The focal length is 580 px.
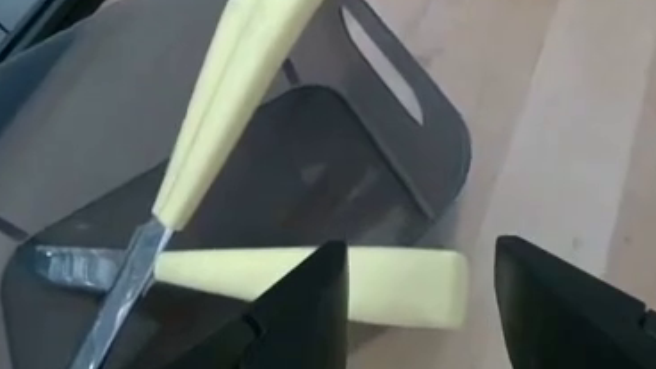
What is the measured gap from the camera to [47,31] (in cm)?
32.3

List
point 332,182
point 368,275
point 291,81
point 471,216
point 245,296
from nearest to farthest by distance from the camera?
1. point 368,275
2. point 245,296
3. point 471,216
4. point 332,182
5. point 291,81

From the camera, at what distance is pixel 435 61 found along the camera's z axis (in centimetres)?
26.6

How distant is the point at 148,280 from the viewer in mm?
200

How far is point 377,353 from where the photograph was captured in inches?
8.27

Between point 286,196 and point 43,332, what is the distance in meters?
0.113

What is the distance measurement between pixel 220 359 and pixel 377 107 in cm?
19.6

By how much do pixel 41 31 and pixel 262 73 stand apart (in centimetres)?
19.3

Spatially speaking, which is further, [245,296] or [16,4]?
[16,4]

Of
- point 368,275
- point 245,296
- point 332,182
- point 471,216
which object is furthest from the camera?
point 332,182

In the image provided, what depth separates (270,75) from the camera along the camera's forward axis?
0.626 ft

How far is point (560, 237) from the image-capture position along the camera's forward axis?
21.3cm

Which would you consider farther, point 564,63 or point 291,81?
point 291,81

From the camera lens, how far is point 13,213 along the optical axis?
26.0 centimetres

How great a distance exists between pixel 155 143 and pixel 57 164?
4.1cm

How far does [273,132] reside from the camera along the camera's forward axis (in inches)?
10.51

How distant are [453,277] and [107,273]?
0.467 feet

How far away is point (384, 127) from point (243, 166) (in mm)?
66

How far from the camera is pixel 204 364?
6.3cm

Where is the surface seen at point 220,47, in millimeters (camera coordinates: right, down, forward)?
(-37, -48, 200)

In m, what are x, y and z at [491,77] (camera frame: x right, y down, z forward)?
(0.074, -0.048, 0.254)

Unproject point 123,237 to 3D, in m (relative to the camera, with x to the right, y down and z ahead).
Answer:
(-0.089, 0.023, 0.259)

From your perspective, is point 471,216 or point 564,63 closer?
point 471,216
